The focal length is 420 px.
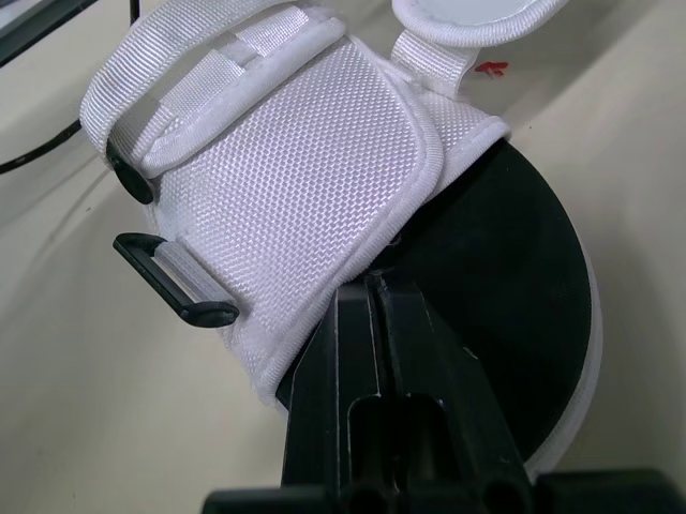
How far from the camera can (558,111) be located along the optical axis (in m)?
0.138

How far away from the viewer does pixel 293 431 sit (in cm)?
6.2

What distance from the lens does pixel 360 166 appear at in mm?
103

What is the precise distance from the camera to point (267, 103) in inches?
4.44

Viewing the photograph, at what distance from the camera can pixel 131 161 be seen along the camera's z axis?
0.116 metres

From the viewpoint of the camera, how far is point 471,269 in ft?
0.336

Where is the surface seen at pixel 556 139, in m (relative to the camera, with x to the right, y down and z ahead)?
(0.067, -0.038, 0.131)

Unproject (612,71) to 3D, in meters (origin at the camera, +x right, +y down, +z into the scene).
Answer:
(0.090, -0.064, 0.139)

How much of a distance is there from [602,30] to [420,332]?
150mm

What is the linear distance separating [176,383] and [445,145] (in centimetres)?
10.5

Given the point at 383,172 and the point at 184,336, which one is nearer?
the point at 383,172

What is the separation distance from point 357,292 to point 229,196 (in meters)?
0.043

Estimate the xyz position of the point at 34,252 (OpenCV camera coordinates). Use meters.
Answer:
(-0.149, -0.004, 0.199)

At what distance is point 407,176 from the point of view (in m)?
0.100

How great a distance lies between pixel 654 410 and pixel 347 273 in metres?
0.069

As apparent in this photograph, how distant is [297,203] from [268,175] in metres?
0.012

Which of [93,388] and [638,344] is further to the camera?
[93,388]

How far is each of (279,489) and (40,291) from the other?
0.180 metres

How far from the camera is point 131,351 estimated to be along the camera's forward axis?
14.2cm

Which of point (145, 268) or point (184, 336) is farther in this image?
point (184, 336)

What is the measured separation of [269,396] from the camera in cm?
10.0
